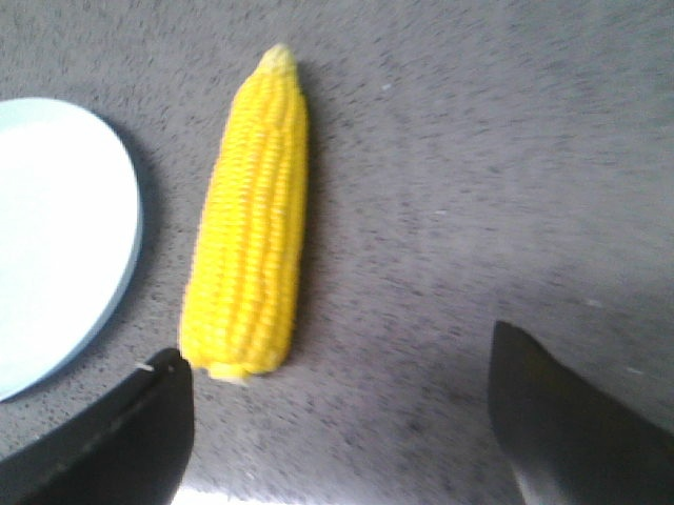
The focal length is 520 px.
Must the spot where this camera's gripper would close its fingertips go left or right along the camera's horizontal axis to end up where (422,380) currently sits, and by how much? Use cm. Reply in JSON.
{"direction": "right", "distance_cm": 3.8}

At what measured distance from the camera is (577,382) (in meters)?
0.091

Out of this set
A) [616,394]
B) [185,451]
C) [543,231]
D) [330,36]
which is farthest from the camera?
[330,36]

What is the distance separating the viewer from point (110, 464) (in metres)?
0.079

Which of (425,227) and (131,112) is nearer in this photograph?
(425,227)

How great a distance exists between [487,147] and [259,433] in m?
0.187

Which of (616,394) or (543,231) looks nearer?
(616,394)

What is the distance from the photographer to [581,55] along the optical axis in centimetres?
29.2

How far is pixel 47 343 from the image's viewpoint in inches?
10.83

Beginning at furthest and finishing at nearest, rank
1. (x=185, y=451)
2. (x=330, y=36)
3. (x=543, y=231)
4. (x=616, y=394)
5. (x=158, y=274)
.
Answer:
(x=330, y=36), (x=158, y=274), (x=543, y=231), (x=616, y=394), (x=185, y=451)

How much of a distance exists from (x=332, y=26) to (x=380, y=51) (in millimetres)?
39

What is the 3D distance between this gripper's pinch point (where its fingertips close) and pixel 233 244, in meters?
0.130

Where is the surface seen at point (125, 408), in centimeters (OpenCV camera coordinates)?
(-3.5, 2.8, 8.7)

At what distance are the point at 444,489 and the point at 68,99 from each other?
1.064 ft

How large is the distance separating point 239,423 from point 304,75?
205mm

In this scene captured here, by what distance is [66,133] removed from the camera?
12.60 inches

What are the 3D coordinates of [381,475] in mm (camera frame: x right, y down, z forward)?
(21, 103, 229)

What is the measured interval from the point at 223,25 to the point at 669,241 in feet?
0.953

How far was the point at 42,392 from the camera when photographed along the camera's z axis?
0.892ft

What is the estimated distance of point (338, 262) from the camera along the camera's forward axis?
0.270 metres

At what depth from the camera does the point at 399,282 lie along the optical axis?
0.853 ft

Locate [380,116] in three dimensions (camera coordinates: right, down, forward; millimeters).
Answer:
(27, -72, 300)

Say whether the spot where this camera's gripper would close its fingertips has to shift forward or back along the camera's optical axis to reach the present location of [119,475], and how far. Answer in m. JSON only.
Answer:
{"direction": "back", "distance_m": 0.034}

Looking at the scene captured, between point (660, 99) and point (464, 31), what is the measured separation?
11.3 cm

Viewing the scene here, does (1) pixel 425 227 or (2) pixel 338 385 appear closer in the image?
(2) pixel 338 385

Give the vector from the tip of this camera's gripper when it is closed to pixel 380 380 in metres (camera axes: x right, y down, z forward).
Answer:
(0.019, 0.034, 0.127)

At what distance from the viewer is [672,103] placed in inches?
10.68
